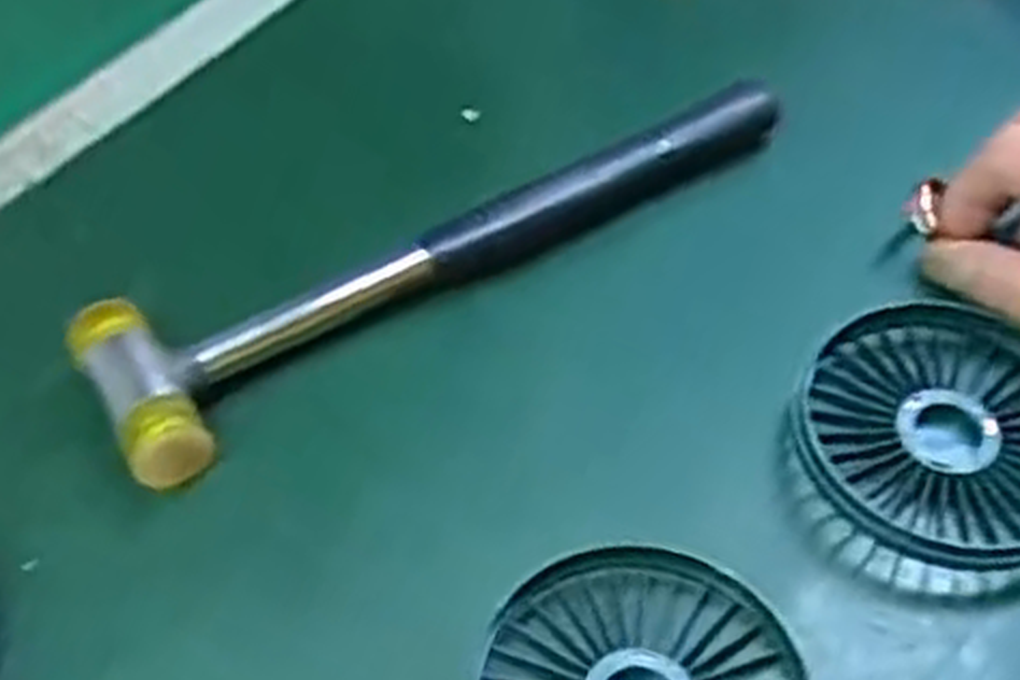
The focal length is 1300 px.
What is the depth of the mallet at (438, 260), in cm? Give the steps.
Opposite edges: (112, 434), (768, 91)
Actual size ≈ 23.8 cm
Size in the image = √((768 - 112)² + (434 - 91)²) = 740 px
Distance = focal length × actual size / size in the image = 1300 × 23.8 / 740 = 41.8 cm
